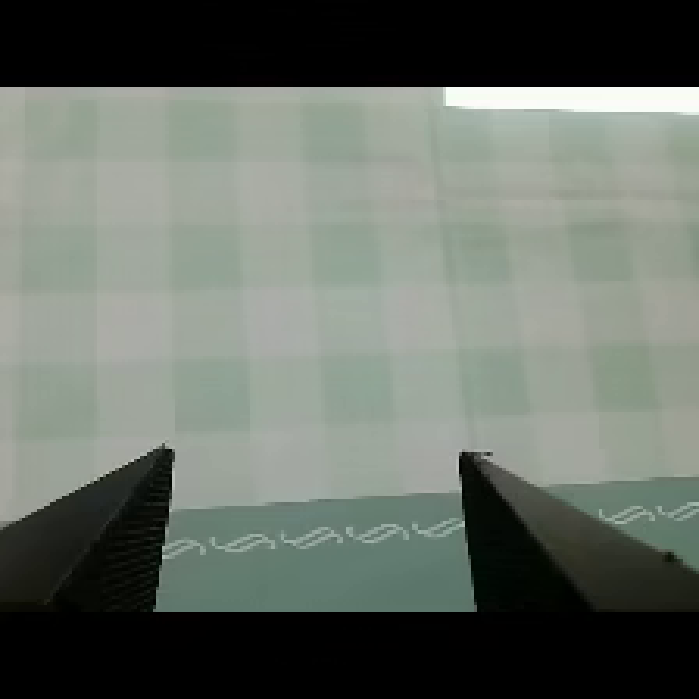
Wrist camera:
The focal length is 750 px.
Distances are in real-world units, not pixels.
the spot at pixel x=510, y=400 to the spot at pixel x=298, y=238 dist	151 mm.
the spot at pixel x=35, y=460 to the spot at pixel x=160, y=148 dist	189 mm.
the spot at pixel x=266, y=291 to the spot at pixel x=360, y=191 dist	86 mm.
depth of the spot at pixel x=360, y=191	445 mm.
